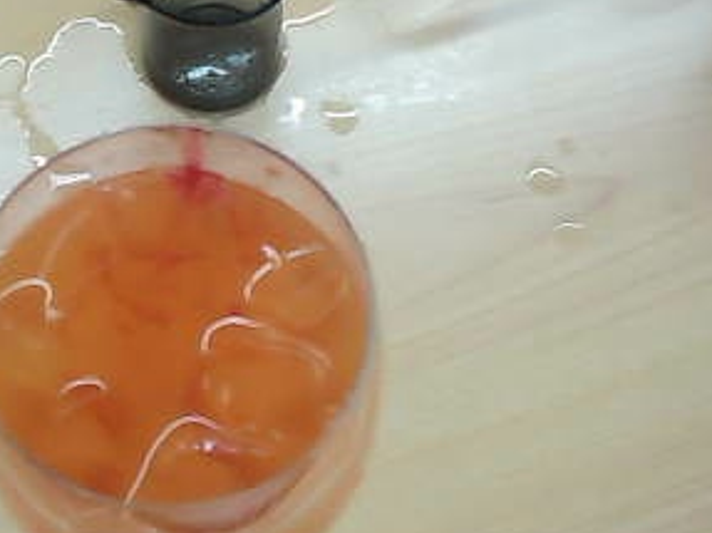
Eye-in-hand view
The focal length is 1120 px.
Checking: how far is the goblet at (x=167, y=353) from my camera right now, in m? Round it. 0.19
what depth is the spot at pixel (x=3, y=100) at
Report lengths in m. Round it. 0.41
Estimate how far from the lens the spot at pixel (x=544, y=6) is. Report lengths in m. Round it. 0.45
